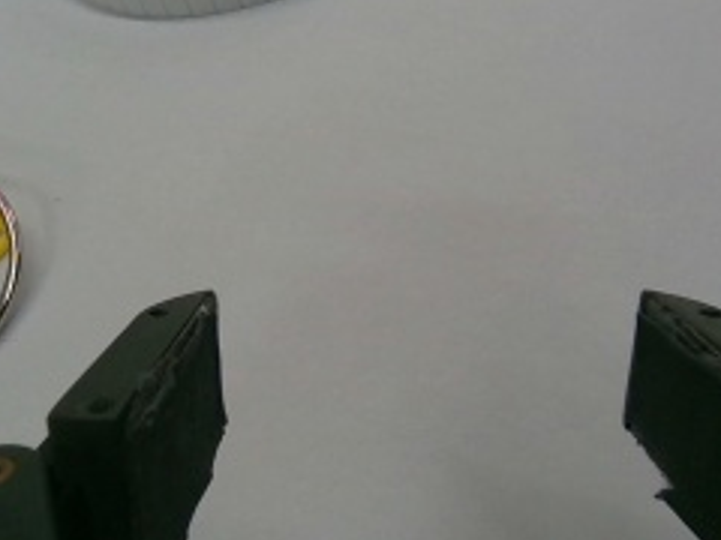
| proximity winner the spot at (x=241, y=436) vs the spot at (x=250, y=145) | spot at (x=241, y=436) |
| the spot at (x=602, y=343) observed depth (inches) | 6.1 |
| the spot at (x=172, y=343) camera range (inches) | 3.3 |
